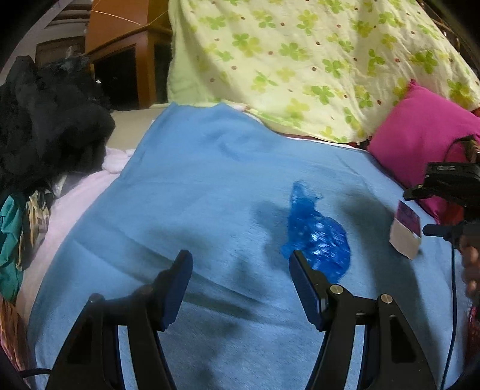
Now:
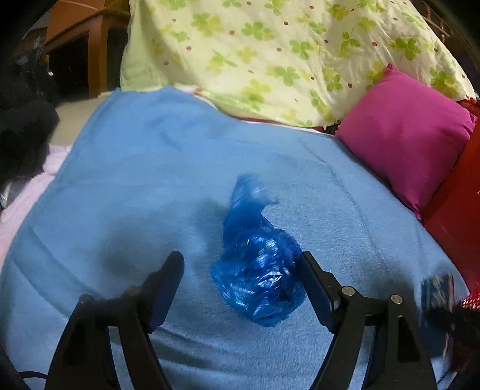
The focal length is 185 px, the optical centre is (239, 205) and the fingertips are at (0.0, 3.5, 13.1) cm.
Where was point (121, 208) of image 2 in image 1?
[193, 203]
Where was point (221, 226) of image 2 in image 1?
[283, 218]
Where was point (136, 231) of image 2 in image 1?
[209, 220]
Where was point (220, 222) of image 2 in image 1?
[281, 215]
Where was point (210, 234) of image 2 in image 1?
[274, 223]
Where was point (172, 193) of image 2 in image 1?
[237, 193]
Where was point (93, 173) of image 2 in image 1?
[158, 174]
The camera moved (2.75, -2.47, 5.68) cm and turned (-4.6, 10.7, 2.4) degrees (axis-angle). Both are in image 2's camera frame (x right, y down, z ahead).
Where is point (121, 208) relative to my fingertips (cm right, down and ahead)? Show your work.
Same point in image 1: (193, 203)
Lens distortion: too large to triangulate
Depth by eye ≈ 18.8 cm
Right of the camera ≈ -14.1 cm
Down from the camera ≈ 0.4 cm
From the fingertips = (right, down, depth) - fingertips = (-14.1, 0.4, 18.8) - (0.0, 3.5, 13.1) = (-14.1, -3.1, 5.7) cm
Between the fingers? no
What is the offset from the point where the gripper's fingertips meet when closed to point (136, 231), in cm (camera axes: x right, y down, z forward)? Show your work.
Same point in image 1: (209, 220)
Lens distortion: too large to triangulate
Depth by eye ≈ 17.2 cm
Right of the camera ≈ -10.9 cm
Down from the camera ≈ 2.7 cm
From the fingertips = (right, down, depth) - fingertips = (-10.9, 2.7, 17.2) - (0.0, 3.5, 13.1) = (-10.9, -0.8, 4.1) cm
Between the fingers? no
